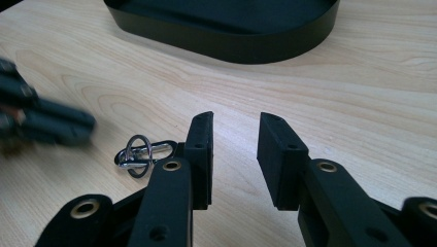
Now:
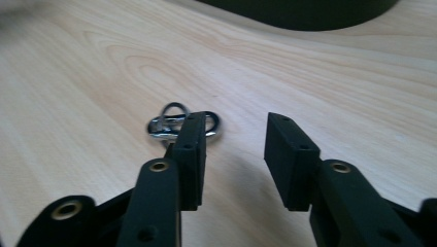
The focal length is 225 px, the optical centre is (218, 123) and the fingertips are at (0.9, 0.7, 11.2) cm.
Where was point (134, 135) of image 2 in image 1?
[104, 166]
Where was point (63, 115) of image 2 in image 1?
[39, 154]
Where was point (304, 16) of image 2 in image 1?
[250, 53]
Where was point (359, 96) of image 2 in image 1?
[296, 117]
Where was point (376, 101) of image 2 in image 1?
[310, 120]
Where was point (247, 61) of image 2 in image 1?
[205, 93]
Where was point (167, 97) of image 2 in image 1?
[134, 130]
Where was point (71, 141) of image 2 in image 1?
[46, 177]
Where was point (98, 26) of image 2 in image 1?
[74, 69]
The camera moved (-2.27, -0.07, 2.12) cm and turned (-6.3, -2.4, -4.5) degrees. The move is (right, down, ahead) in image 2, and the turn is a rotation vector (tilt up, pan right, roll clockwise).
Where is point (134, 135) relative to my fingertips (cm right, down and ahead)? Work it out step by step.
Same point in image 1: (104, 166)
Lens distortion: small
Without the rotation = (104, 166) rotated by (6.3, 2.4, 4.5) degrees = (115, 132)
Shift in x = 115 - 134 = -19 px
Pixels from centre = 115 - 218 = -103 px
Depth = (focal length * move right - pixels from centre * move ahead) / shift = (225 * (-2.27) - (-103) * 2.12) / (-19) = (-510.75 - (-218.36)) / (-19) = -292.39 / (-19) = 15.4 cm
Right of the camera = (x - centre x) * depth / focal length = (134 - 218) * 15.4 / 225 = -5.7 cm
Down from the camera = (y - centre y) * depth / focal length = (135 - 123) * 15.4 / 225 = 0.8 cm
From the fingertips = (right, down, depth) - fingertips = (-5.7, 0.8, 15.4) - (0.9, 0.7, 11.2) = (-6.6, 0.1, 4.2) cm
Between the fingers? no
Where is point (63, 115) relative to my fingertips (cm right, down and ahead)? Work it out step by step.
Same point in image 1: (39, 154)
Lens distortion: small
Without the rotation = (39, 154) rotated by (6.3, 2.4, 4.5) degrees = (54, 115)
Shift in x = 54 - 63 = -9 px, too small to triangulate
Estimated depth: about 17.2 cm
Right of the camera: about -12.0 cm
Down from the camera: about -0.6 cm
From the fingertips = (right, down, depth) - fingertips = (-12.0, -0.6, 17.2) - (0.9, 0.7, 11.2) = (-12.9, -1.3, 6.0) cm
Between the fingers? no
